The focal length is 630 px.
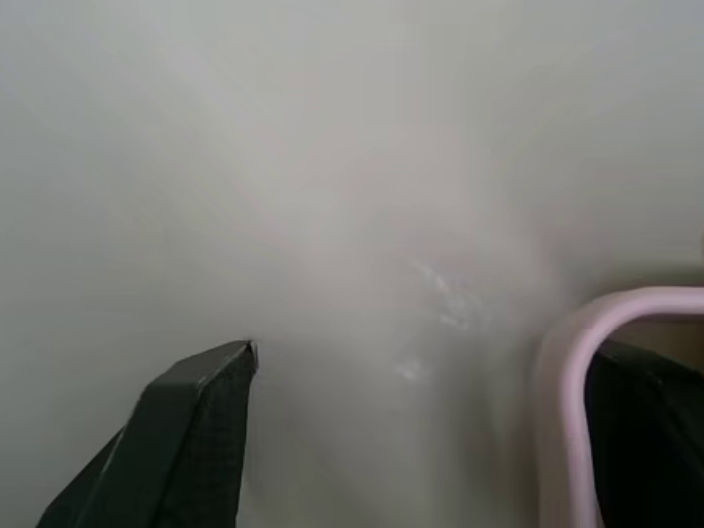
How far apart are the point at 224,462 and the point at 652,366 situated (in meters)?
0.055

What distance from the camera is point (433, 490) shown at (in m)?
0.106

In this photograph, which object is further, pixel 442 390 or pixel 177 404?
pixel 442 390

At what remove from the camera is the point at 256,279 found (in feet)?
0.365

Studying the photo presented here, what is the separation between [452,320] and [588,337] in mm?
33

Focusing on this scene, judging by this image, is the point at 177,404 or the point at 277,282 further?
the point at 277,282

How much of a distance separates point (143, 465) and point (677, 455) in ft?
0.183

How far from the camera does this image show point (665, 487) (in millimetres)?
65

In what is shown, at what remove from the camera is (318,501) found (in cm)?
10.6

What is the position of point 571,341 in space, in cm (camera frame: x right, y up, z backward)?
(2.8, -1.0, -8.0)

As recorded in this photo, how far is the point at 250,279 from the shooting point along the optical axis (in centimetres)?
11.1

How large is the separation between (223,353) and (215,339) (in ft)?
0.067

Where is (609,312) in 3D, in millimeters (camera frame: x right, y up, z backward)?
(33, -6, -80)

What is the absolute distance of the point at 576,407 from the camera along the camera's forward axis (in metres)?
0.075

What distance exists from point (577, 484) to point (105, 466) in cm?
5.3

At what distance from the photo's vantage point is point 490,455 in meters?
0.106

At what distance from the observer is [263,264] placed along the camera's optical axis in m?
0.112

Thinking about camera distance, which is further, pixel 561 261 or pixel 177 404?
pixel 561 261

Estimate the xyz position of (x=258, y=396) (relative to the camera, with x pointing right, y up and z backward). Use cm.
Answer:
(-1.6, -2.3, -10.7)

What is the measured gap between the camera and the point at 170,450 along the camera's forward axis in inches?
2.57

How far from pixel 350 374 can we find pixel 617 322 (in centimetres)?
4.6
